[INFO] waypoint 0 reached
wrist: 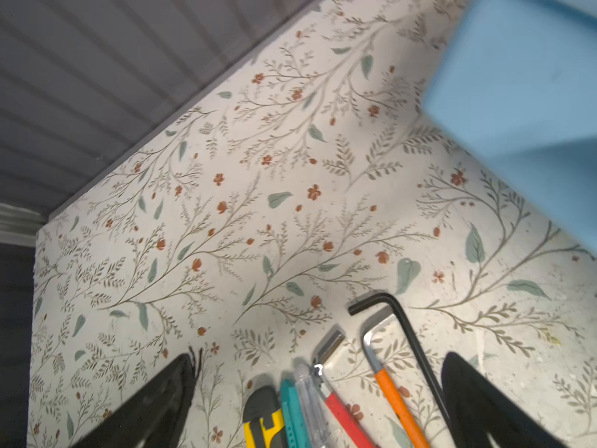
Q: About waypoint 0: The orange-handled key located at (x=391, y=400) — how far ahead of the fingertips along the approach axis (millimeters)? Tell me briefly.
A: About 59 mm, forward only.
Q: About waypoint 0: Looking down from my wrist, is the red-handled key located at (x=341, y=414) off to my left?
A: No.
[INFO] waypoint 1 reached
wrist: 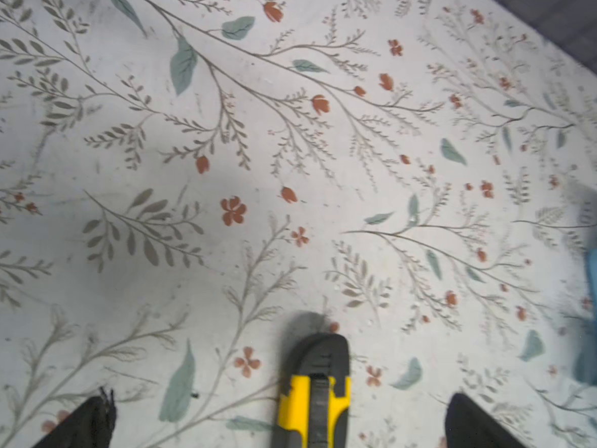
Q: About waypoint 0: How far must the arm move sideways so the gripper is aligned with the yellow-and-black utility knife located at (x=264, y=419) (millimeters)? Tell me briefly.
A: Approximately 45 mm to the left.
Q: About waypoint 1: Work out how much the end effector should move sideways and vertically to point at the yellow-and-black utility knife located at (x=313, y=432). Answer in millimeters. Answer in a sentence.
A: Correction is 20 mm to the right and 80 mm down.
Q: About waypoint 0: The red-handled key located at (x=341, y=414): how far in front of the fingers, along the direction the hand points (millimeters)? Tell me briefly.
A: Approximately 61 mm.
